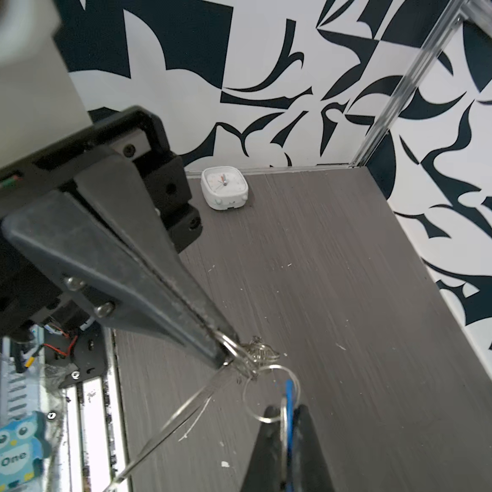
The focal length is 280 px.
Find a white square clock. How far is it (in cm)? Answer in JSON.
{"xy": [225, 189], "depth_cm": 60.1}
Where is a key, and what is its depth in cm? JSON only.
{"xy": [284, 422], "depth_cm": 8.4}
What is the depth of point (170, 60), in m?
0.499
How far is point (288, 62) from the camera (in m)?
0.581
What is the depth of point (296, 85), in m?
0.632
